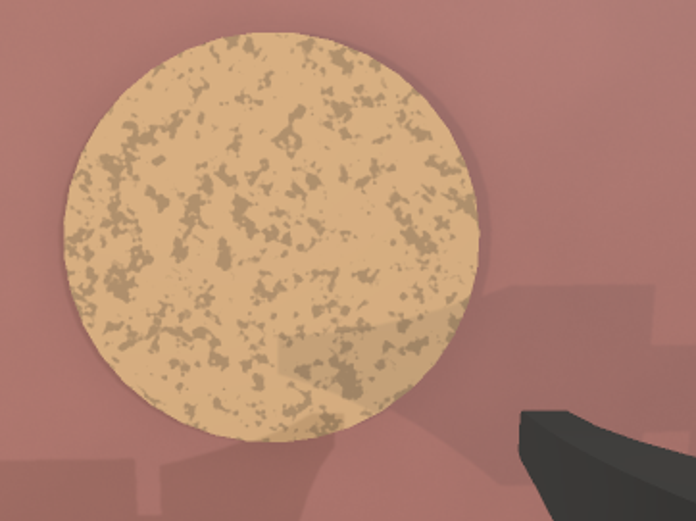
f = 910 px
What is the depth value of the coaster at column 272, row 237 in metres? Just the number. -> 0.195
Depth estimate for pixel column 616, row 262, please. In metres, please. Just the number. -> 0.206
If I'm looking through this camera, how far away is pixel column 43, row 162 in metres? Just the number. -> 0.191
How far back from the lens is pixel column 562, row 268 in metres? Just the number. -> 0.206
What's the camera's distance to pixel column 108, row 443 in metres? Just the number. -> 0.204
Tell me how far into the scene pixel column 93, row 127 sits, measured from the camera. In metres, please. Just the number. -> 0.191
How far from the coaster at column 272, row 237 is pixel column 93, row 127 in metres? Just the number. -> 0.045
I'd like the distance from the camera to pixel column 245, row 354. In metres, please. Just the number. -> 0.199
